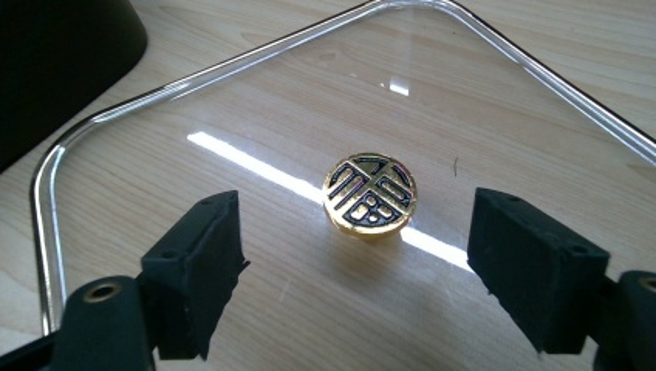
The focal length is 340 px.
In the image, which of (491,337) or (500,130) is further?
(500,130)

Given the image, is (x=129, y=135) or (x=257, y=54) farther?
(x=257, y=54)

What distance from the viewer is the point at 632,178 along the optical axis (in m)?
0.145

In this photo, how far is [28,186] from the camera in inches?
6.53

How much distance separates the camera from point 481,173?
0.497ft

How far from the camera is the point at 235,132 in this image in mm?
174

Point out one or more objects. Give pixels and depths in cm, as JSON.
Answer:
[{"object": "lid", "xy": [232, 108], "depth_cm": 18.2}]

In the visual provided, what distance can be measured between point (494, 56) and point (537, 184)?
0.085 m

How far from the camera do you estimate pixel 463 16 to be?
0.209m

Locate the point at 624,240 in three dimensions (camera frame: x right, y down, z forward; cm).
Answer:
(11.7, 2.2, 13.2)

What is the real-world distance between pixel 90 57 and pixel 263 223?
0.138 meters

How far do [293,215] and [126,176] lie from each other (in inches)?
3.44

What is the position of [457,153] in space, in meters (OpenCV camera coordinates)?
(0.061, -0.015, 0.158)

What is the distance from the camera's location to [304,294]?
13.0 centimetres

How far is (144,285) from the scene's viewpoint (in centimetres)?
6.4

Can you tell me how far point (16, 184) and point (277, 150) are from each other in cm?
13.2

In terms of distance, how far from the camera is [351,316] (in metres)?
0.124
